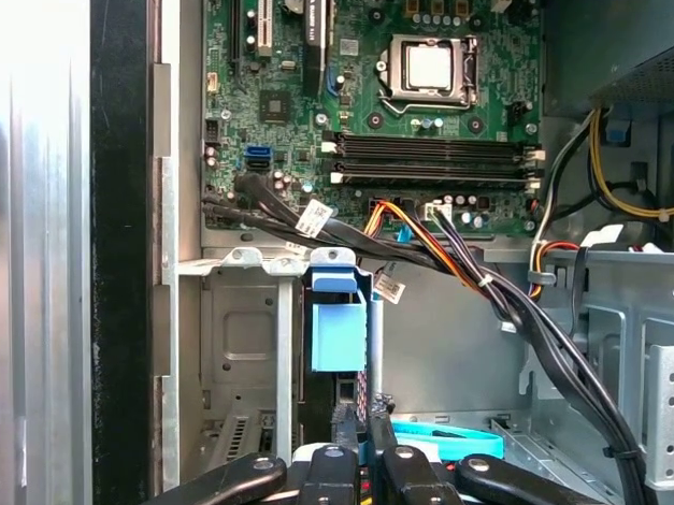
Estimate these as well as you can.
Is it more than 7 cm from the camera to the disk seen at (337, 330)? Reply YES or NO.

YES

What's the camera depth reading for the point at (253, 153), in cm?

29.1 cm

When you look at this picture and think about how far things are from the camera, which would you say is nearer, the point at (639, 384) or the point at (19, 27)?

The point at (639, 384)

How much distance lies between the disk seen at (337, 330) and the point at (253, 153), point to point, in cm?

17.0 cm

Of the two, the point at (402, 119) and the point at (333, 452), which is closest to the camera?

The point at (333, 452)

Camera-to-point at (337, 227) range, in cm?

23.7 cm

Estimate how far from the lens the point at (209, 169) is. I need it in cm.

29.3 cm

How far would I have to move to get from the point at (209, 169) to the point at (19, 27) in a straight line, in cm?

16.6 cm

